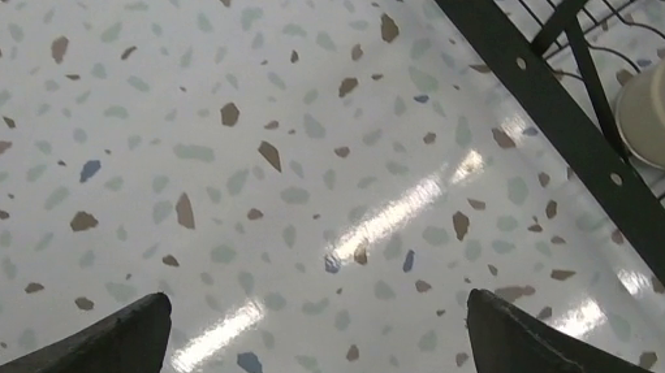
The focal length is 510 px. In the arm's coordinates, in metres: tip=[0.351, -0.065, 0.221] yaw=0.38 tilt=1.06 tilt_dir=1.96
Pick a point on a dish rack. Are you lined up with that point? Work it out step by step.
Dish rack: pixel (548, 40)
Going straight down, the gripper lands at: (337, 315)
Error right in the picture ~ 0.128 m
Error up in the picture ~ 0.158 m
Picture right, in the arm's axes = (cos(yaw), sin(yaw)) = (cos(0.38), sin(0.38)) = (0.929, 0.371)
Picture up, in the arm's axes = (-sin(yaw), cos(yaw)) = (-0.371, 0.929)
Move = error right * picture right + error up * picture up = 0.128 * (0.929, 0.371) + 0.158 * (-0.371, 0.929) = (0.060, 0.194) m
New position = tip + move = (0.351, -0.065) + (0.060, 0.194) = (0.411, 0.129) m
Distance to move = sqrt(0.060**2 + 0.194**2) = 0.203 m
Lined up (within 0.02 m)? 0.203 >= 0.02, so no
